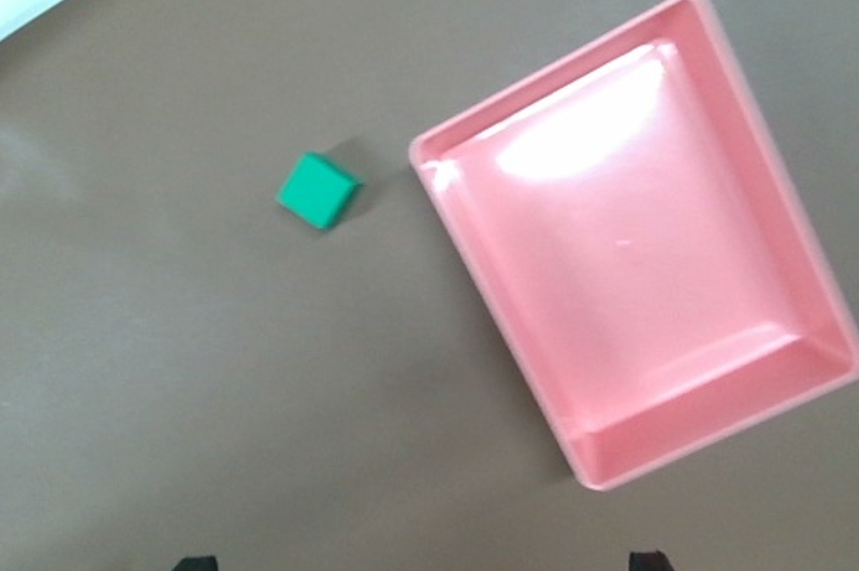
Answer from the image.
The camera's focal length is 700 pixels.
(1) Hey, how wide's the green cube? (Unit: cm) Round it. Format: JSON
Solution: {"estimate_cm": 5}
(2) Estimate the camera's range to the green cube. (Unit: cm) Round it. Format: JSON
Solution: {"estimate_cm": 60}
